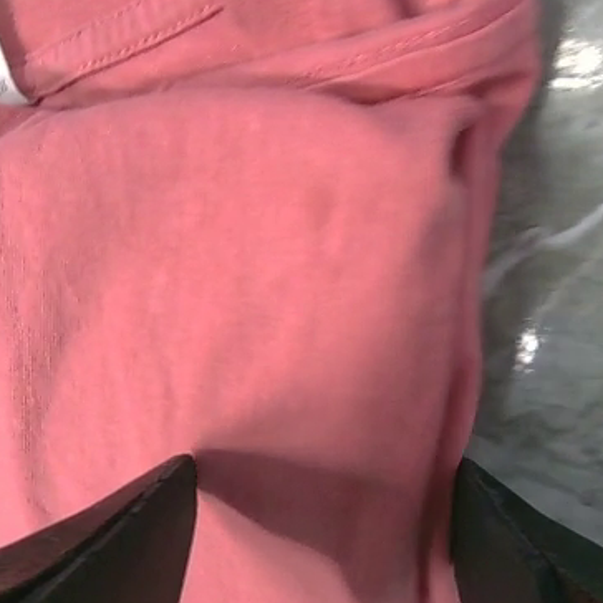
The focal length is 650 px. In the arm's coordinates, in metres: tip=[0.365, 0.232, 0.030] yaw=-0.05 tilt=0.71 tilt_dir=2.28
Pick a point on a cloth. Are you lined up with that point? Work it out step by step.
Cloth: at (209, 250)
Going straight down, the gripper lands at: (319, 473)
Offset right in the picture ≈ -0.025 m
Offset up in the picture ≈ 0.049 m
Picture right, in the arm's axes = (cos(yaw), sin(yaw)) = (cos(-0.05), sin(-0.05)) = (0.999, -0.050)
Picture up, in the arm's axes = (-sin(yaw), cos(yaw)) = (0.050, 0.999)
Move = offset right × picture right + offset up × picture up = -0.025 × (0.999, -0.050) + 0.049 × (0.050, 0.999) = (-0.023, 0.050) m
Target = tip + move = (0.365, 0.232) + (-0.023, 0.050) = (0.342, 0.282) m
Distance to move = √((-0.023)² + 0.050²) = 0.055 m
Lined up (within 0.02 m)? 0.055 ≥ 0.02, so no
